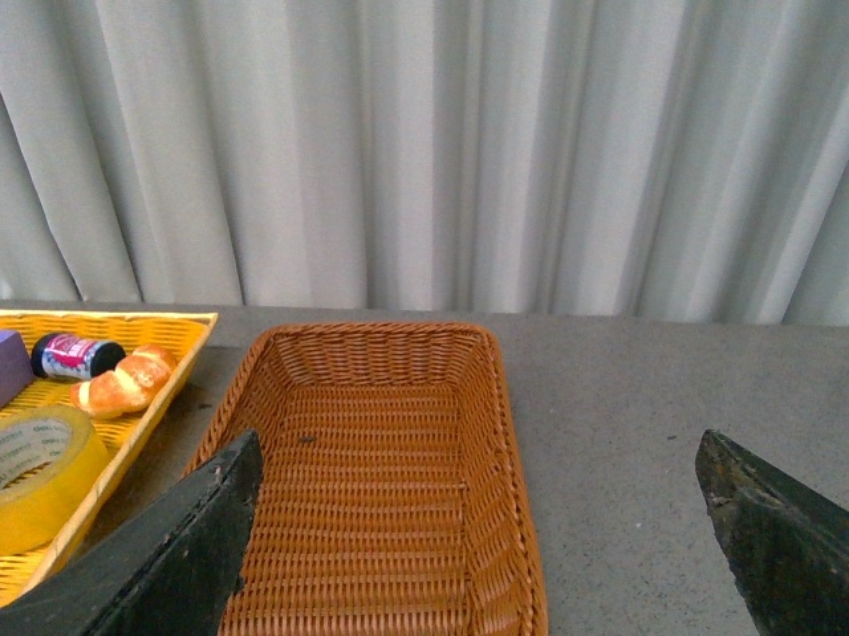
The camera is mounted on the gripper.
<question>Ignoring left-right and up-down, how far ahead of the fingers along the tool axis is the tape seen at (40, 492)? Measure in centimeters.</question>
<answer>18.6</answer>
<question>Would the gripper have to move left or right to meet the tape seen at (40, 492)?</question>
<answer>left</answer>
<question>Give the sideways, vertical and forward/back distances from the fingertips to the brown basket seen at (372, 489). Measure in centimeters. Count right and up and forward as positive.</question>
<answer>[-5.2, -26.3, +23.0]</answer>
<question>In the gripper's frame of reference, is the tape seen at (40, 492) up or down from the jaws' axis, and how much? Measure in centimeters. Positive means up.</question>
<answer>-22.1</answer>
